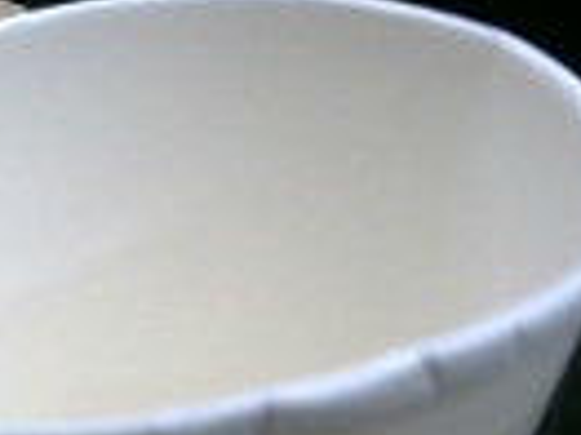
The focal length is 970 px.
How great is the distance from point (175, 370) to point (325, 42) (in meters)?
0.04

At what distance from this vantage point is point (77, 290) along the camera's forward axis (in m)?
0.12

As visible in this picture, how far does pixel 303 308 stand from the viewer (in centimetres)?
11.6

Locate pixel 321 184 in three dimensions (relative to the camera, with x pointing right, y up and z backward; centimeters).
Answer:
(0.3, 0.4, -11.1)

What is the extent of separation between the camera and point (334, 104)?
0.11 metres

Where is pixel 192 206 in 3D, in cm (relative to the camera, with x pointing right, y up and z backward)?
(-1.2, 0.1, -11.7)

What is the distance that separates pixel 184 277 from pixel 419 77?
38 millimetres

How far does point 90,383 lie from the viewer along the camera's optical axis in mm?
118

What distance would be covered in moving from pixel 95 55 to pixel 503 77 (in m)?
0.04

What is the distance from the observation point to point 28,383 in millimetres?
113

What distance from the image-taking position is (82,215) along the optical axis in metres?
0.12

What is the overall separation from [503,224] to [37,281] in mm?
53

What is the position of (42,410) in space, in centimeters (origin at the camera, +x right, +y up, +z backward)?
(-3.0, -2.4, -11.5)

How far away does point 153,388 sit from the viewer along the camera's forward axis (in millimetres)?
121

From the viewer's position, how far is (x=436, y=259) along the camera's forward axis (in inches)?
4.05

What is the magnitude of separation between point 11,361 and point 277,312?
0.03m

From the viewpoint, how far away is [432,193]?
0.337 ft
